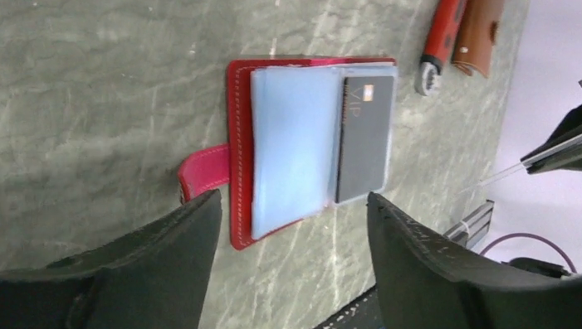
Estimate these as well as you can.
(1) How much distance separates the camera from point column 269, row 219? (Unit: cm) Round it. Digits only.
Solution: 21
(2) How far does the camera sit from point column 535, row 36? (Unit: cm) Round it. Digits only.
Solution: 63
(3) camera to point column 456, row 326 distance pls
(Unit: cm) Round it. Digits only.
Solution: 6
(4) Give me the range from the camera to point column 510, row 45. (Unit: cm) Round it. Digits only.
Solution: 56
